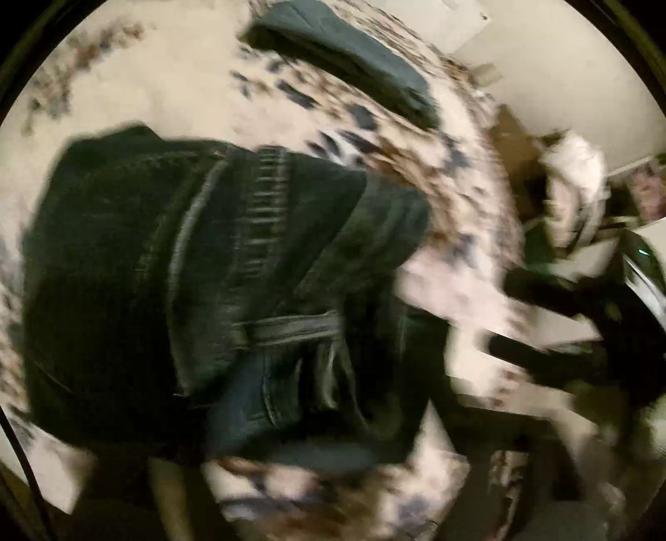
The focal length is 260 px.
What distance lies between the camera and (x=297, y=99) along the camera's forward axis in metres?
0.218

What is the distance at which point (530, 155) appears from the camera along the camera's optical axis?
44.50 inches

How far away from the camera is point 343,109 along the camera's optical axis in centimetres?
24.6

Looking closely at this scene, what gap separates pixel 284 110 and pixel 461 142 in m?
0.387

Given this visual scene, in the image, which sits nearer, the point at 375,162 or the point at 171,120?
the point at 171,120

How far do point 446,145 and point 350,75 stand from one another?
0.684 feet

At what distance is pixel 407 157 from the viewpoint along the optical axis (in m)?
0.283

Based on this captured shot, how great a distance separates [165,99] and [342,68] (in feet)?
0.726

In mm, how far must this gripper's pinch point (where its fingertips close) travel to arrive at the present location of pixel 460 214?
294

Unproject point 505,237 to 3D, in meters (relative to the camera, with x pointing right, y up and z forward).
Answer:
(0.328, 0.085, 0.400)

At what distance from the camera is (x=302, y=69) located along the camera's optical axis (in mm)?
229

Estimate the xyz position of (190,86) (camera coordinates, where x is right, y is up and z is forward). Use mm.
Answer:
(-137, 187, 160)

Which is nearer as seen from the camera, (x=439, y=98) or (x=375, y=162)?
(x=375, y=162)

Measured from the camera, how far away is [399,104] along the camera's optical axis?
284 mm

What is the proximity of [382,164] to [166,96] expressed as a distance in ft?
0.775

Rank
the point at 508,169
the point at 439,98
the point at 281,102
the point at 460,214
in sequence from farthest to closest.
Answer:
the point at 508,169
the point at 439,98
the point at 460,214
the point at 281,102

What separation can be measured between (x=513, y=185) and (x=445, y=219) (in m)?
1.752

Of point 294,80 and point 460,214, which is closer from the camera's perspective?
point 294,80

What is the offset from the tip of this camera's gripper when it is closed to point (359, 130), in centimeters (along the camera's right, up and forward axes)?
(3.0, 20.6, 12.0)

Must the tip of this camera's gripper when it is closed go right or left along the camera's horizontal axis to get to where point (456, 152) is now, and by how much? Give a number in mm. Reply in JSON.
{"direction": "right", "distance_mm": 217}

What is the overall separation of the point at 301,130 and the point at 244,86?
0.083m

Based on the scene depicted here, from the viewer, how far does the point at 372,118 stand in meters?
0.269

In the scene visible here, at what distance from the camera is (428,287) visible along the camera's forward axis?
260mm

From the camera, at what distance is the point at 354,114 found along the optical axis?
0.830 ft

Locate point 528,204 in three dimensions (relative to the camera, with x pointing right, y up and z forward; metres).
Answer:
(1.382, 0.546, 1.355)

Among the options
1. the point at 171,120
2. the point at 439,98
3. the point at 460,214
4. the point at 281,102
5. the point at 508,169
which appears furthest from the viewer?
the point at 508,169
